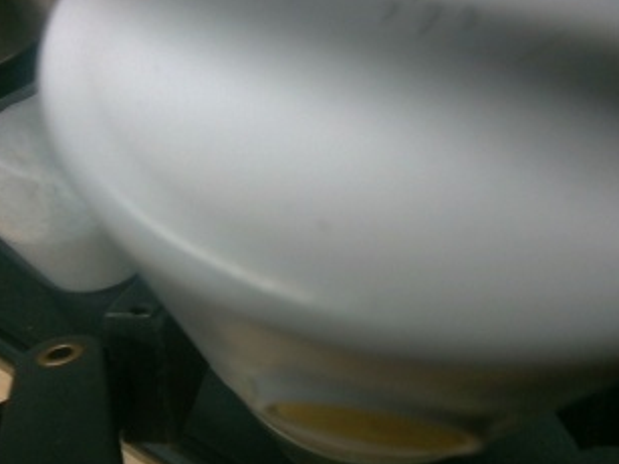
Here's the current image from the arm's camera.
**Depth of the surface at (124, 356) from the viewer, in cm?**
7.2

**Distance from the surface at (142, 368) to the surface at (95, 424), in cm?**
1.8

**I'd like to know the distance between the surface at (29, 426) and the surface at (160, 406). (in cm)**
2.2

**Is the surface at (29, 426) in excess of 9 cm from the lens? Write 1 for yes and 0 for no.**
0

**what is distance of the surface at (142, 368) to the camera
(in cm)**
7.2

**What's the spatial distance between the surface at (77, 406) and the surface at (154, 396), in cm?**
1.7

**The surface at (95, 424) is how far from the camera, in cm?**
5.5

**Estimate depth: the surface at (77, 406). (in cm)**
5.7

